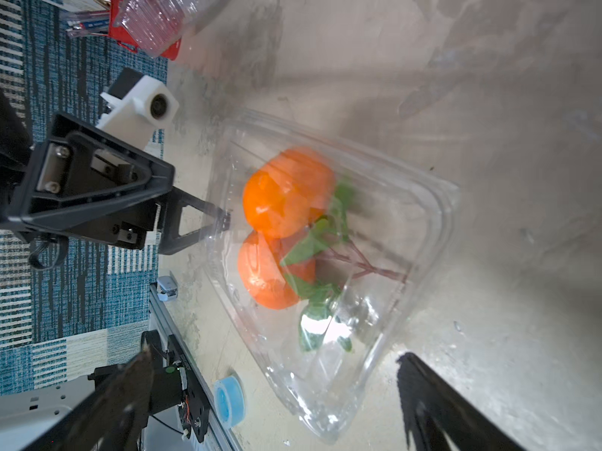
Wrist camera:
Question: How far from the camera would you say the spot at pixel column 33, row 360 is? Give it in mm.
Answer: 531 mm.

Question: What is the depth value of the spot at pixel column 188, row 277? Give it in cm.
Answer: 45.5 cm.

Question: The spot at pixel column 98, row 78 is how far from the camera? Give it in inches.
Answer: 20.1 in.

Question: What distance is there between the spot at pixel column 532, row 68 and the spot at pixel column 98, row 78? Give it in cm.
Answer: 71.1 cm.

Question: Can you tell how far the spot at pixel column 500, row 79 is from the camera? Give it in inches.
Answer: 5.2 in.

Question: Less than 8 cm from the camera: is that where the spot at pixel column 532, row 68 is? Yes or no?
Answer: No.

